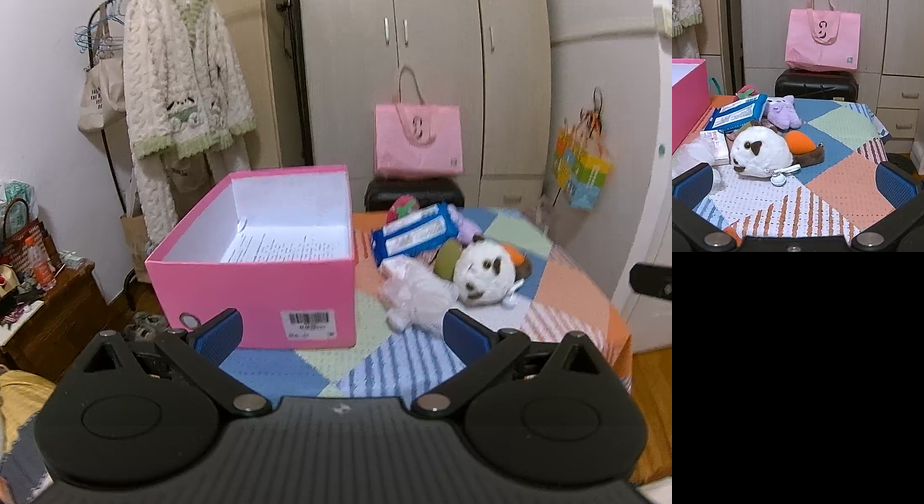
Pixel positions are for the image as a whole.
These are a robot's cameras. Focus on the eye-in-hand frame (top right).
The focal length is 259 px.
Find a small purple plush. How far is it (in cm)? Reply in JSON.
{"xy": [782, 113], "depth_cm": 47.8}
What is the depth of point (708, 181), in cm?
12.4
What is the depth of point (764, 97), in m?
0.476
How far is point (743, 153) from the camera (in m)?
0.338
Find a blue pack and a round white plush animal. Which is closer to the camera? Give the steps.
Blue pack: at (740, 114), depth ~ 44.6 cm
Round white plush animal: at (761, 151), depth ~ 33.9 cm
Compare the depths: 33.9 < 44.6
Answer: round white plush animal
